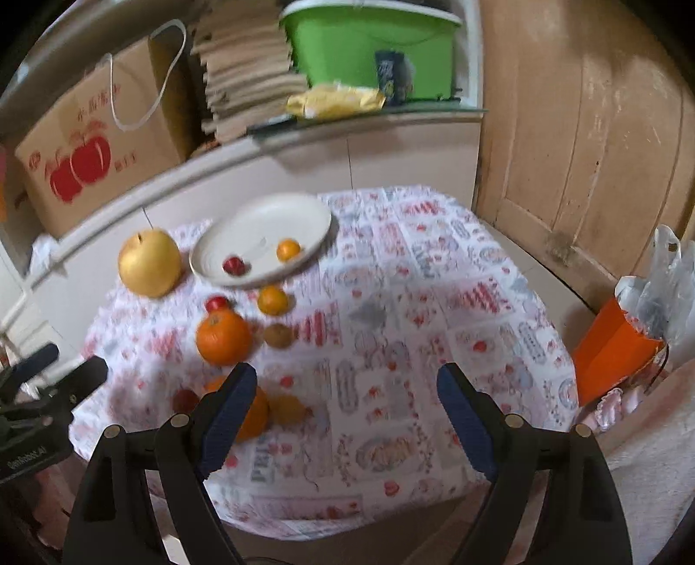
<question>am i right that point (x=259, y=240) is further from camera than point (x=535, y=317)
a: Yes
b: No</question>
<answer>a</answer>
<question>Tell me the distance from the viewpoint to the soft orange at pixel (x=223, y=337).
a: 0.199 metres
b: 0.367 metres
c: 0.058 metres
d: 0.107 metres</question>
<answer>a</answer>
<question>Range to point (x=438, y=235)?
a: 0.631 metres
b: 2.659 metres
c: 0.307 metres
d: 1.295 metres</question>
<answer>c</answer>
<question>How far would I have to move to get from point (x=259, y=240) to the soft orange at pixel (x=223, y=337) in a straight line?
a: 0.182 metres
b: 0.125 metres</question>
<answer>a</answer>
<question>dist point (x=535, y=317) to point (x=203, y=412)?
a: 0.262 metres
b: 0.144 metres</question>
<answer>a</answer>
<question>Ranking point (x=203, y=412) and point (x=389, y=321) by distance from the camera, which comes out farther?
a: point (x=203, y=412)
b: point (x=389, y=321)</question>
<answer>b</answer>
